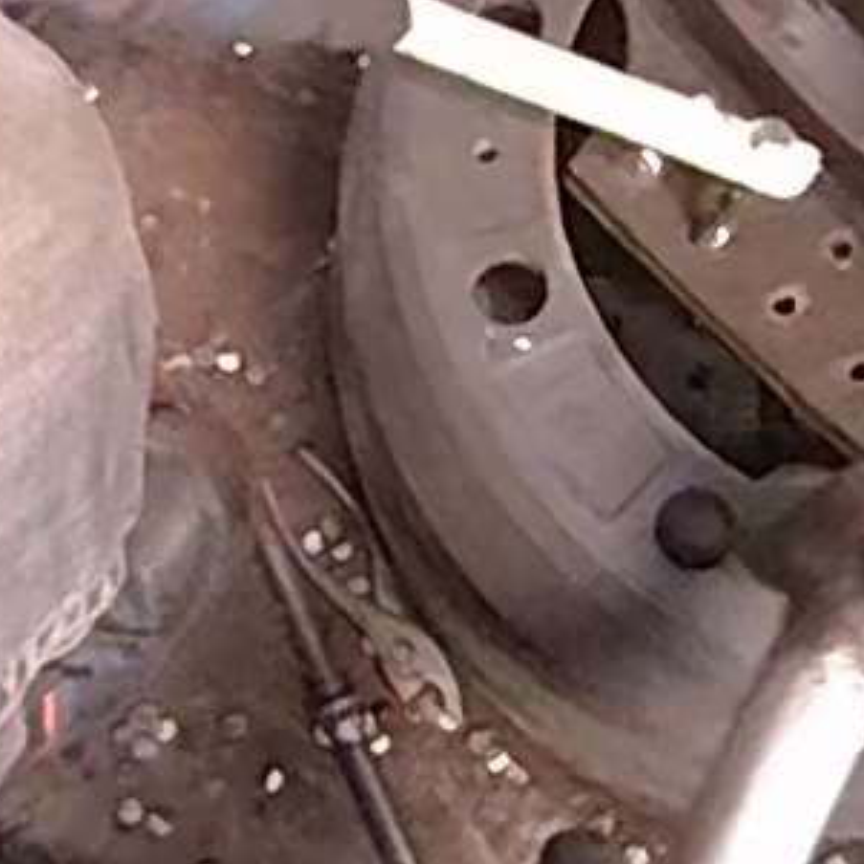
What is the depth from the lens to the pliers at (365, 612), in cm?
77.7
